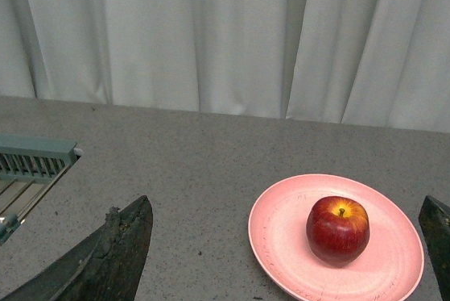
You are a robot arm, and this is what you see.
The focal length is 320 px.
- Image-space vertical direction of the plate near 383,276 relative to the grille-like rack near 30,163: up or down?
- down
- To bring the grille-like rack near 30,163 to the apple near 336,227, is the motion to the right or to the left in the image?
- right
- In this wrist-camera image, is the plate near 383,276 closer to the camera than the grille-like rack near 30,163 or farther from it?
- closer
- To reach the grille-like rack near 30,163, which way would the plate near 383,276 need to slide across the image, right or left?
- left
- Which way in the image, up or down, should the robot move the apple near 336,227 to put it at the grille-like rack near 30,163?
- up
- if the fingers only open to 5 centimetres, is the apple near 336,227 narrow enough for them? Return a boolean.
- false
